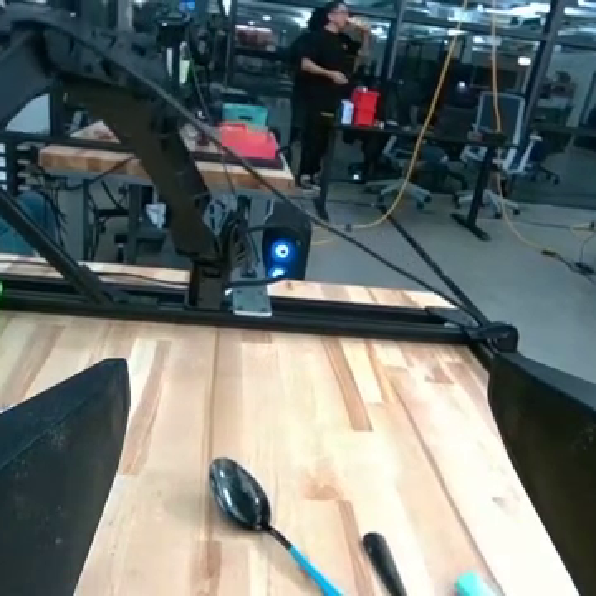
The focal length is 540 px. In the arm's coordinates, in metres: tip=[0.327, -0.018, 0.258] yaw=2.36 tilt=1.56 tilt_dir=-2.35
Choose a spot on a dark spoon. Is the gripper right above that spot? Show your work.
Dark spoon: pixel (376, 547)
Going straight down, the gripper lands: below the image
Error right in the image ≈ 0.091 m
Error up in the image ≈ 0.217 m
Image right, in the arm's axes = (cos(yaw), sin(yaw)) = (cos(2.36), sin(2.36)) = (-0.710, 0.704)
Image up, in the arm's axes = (-sin(yaw), cos(yaw)) = (-0.704, -0.710)
Move = error right * image right + error up * image up = 0.091 * (-0.710, 0.704) + 0.217 * (-0.704, -0.710) = (-0.217, -0.090) m
Goal = tip + move = (0.327, -0.018) + (-0.217, -0.090) = (0.110, -0.108) m
Distance to move = sqrt((-0.217)^2 + (-0.090)^2) = 0.235 m
Lined up (within 0.02 m)? 0.235 >= 0.02, so no
